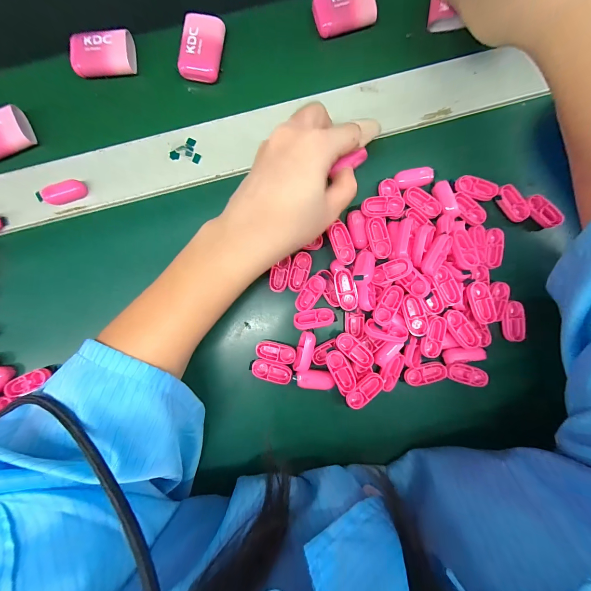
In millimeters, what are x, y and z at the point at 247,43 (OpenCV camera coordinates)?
(-46, -239, 263)

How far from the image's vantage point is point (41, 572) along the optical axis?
129mm

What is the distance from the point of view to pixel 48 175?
23.4 centimetres

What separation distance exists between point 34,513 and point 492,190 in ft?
1.224

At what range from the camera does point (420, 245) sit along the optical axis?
0.217 meters

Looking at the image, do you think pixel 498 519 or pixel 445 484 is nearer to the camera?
pixel 498 519

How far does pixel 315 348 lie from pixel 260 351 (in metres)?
0.047

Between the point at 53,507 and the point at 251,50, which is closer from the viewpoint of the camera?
the point at 53,507

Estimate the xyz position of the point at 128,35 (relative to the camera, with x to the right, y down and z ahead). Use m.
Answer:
(-0.145, -0.226, 0.241)

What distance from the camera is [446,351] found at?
234 mm

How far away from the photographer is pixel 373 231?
227 millimetres

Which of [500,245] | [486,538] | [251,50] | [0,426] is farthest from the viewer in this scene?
[251,50]

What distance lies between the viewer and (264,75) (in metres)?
0.282

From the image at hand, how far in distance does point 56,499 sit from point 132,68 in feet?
1.066

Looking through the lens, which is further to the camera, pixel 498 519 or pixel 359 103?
pixel 359 103

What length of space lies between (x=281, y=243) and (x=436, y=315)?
0.141 metres

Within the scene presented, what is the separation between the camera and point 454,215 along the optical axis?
0.233 metres

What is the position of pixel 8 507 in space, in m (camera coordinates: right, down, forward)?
(-0.145, 0.107, 0.140)

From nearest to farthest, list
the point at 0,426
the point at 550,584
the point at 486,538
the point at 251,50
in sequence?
the point at 550,584
the point at 486,538
the point at 0,426
the point at 251,50

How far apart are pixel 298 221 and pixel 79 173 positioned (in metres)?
0.204

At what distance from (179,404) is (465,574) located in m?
0.195

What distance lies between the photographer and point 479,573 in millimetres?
149

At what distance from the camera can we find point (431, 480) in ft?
0.669
